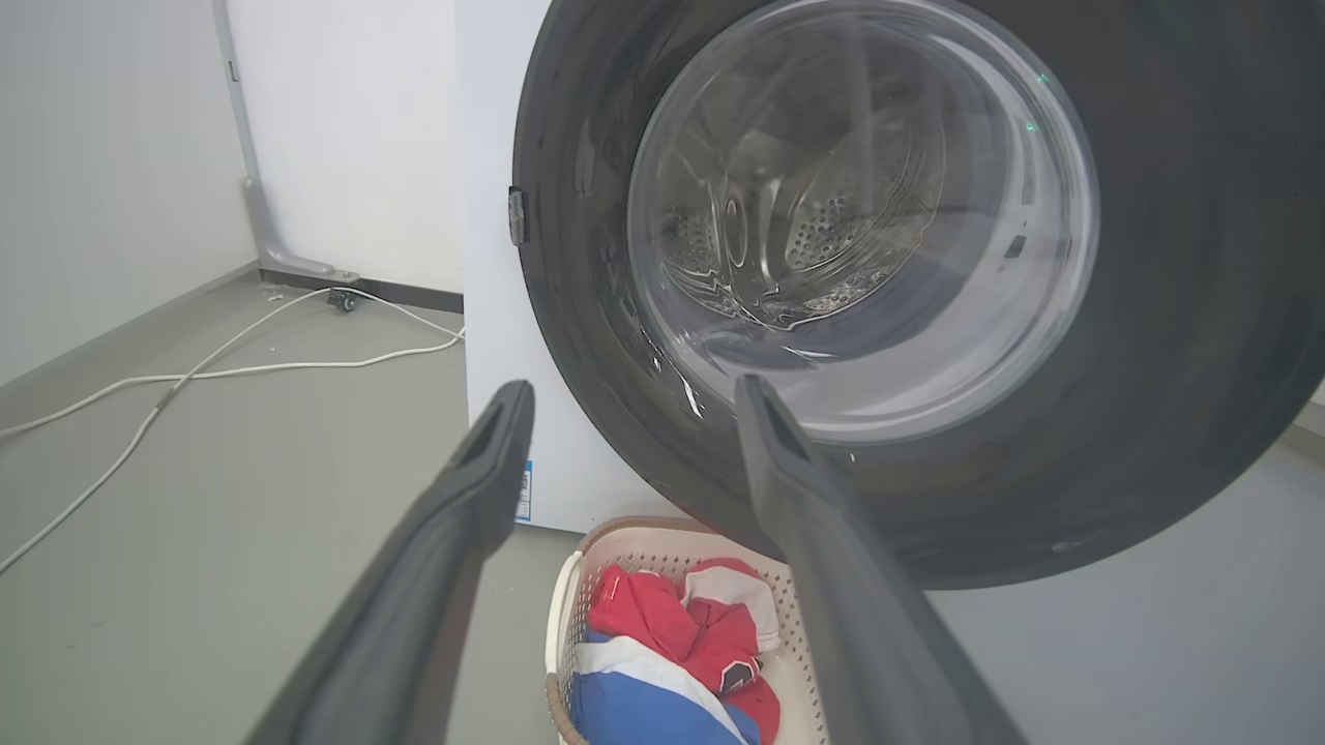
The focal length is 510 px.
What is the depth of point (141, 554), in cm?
59.1
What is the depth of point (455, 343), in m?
1.087
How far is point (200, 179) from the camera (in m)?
0.928
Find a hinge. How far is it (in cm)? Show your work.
Position in the image: (516, 216)
Edges: (513, 185), (520, 245)
Span in pixels = sqrt((520 - 513)**2 + (245 - 185)**2) = 60 px
Physical span ~ 4.8 cm
Distance = focal length * physical span / span in pixels = 510 * 4.8 / 60 = 40.8 cm
